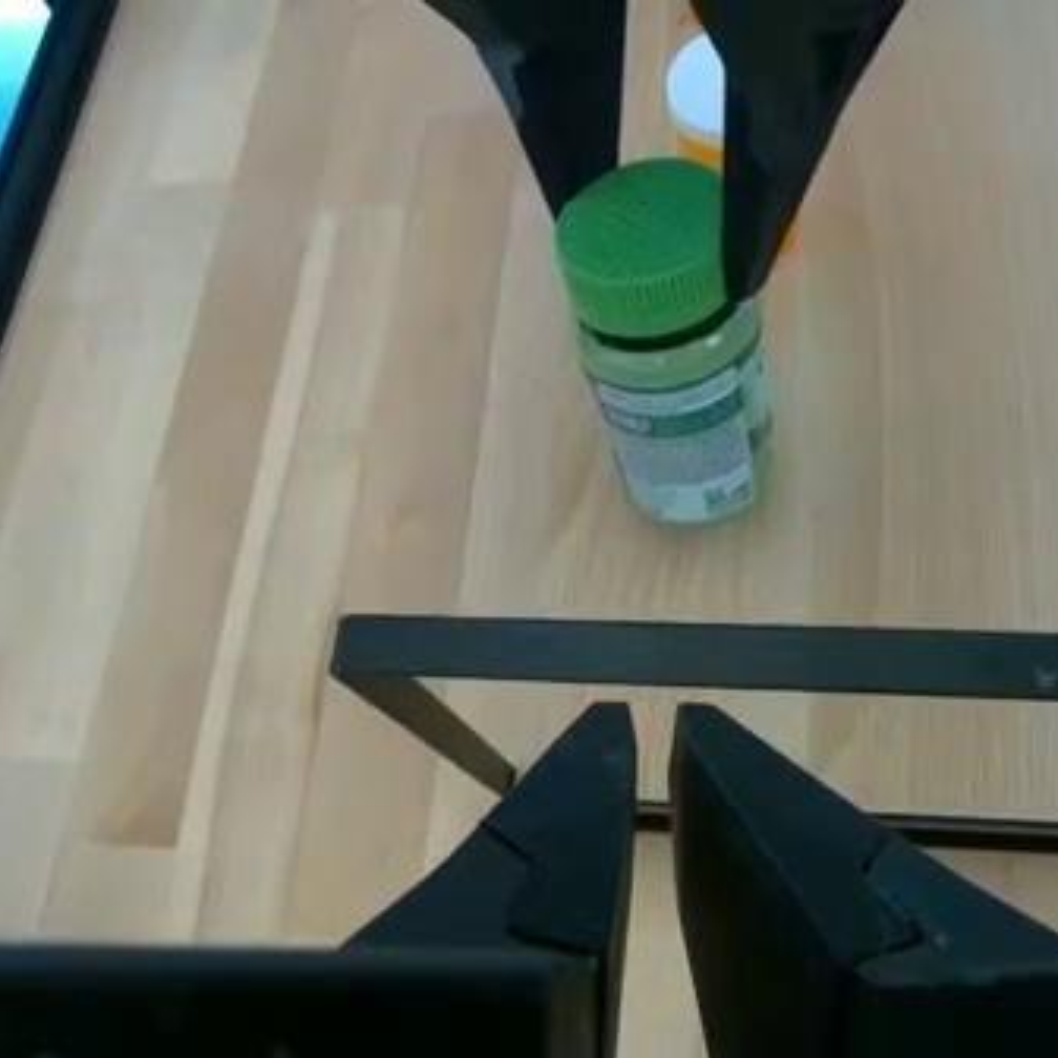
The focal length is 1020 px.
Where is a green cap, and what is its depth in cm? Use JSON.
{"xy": [637, 221], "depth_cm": 23.7}
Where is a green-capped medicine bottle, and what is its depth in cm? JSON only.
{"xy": [672, 363], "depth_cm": 24.9}
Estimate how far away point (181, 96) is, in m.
0.52
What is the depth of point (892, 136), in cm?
37.0
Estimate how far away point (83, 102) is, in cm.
53.5
